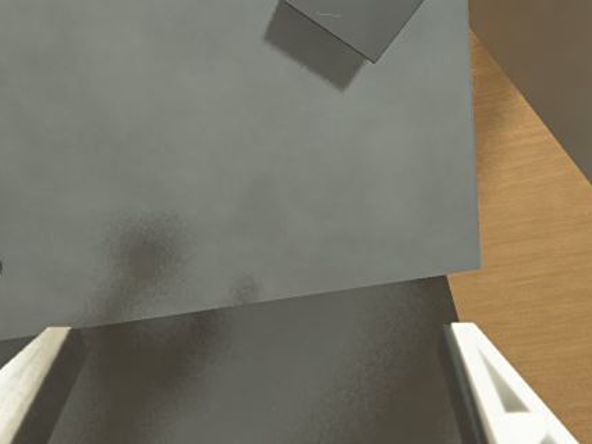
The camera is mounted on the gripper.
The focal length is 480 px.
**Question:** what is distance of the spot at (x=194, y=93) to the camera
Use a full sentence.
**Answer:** From where the picture was taken, the spot at (x=194, y=93) is about 10.9 inches away.

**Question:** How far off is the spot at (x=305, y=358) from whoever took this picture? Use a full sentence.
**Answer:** The camera sees the spot at (x=305, y=358) at a depth of 28.8 inches.

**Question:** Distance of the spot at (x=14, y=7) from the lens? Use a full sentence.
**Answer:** The estimated depth of the spot at (x=14, y=7) from the camera is 9.9 inches.

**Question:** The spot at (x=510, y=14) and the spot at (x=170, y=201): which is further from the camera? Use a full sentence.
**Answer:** Of the pair the spot at (x=510, y=14) and the spot at (x=170, y=201), the one farther out is the spot at (x=510, y=14).

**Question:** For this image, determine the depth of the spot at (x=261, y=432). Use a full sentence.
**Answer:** The spot at (x=261, y=432) lies at roughly 26.0 inches from the camera.

